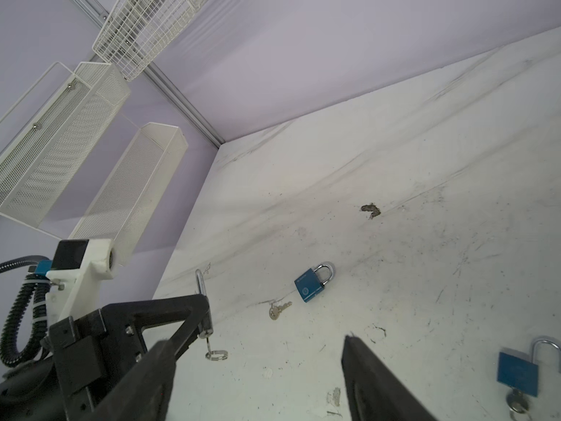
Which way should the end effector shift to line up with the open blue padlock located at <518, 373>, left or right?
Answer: Right.
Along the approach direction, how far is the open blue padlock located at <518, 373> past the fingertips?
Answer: 6.8 cm.
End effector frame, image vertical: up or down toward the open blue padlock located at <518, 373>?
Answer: Down.
